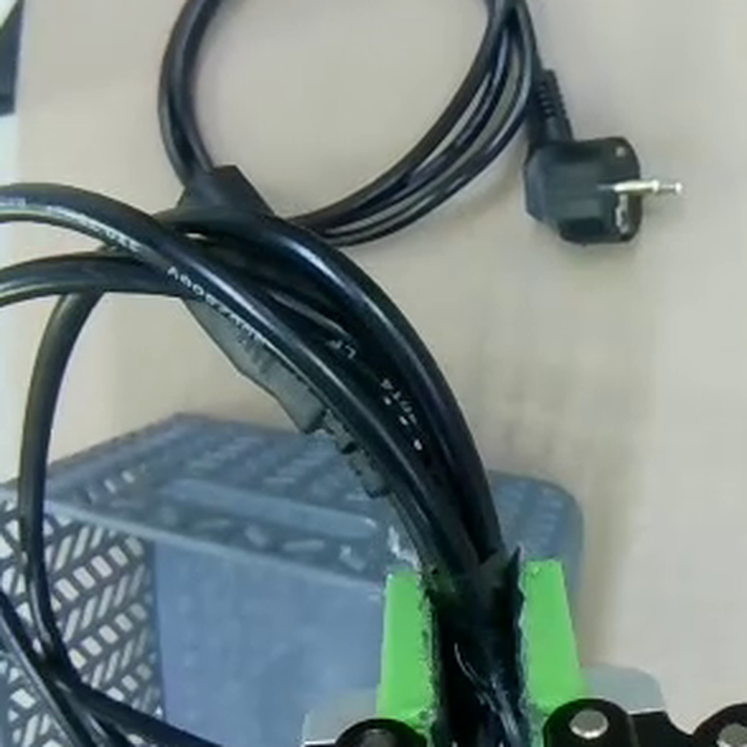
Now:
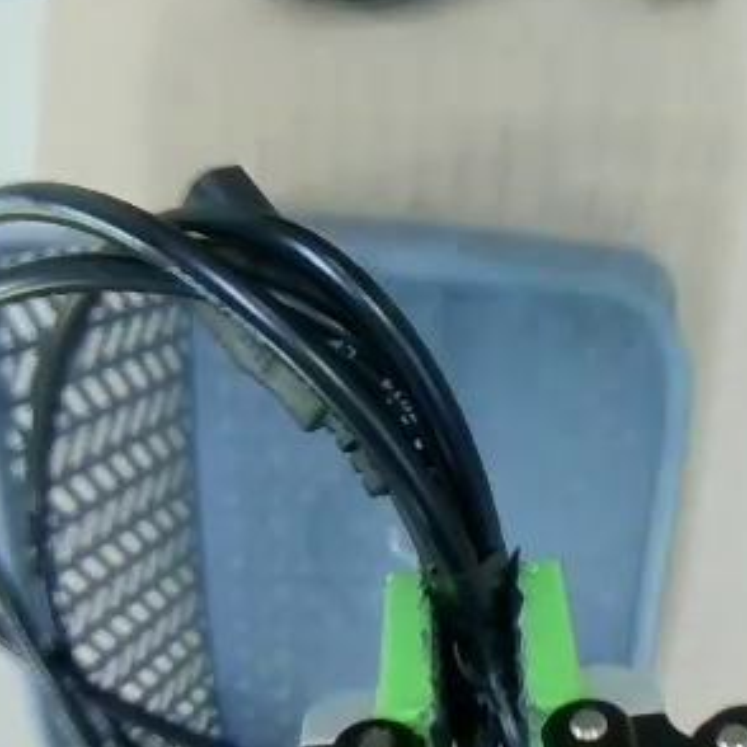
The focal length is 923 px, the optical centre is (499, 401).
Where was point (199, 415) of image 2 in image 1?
[162, 588]
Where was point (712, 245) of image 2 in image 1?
[619, 483]
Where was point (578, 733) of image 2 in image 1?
on the gripper
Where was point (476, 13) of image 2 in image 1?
[409, 259]
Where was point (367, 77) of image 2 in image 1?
hidden
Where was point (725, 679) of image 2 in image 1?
out of view
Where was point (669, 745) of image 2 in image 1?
on the gripper
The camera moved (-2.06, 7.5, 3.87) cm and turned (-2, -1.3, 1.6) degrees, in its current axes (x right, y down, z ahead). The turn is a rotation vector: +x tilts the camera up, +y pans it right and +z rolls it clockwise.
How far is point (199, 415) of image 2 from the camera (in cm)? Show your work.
In image 1: (162, 588)
Lens distortion: too large to triangulate
Estimated depth ≈ 39.3 cm
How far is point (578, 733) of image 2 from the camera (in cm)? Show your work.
In image 1: it moves with the camera, so can't triangulate
Estimated depth ≈ 10.4 cm
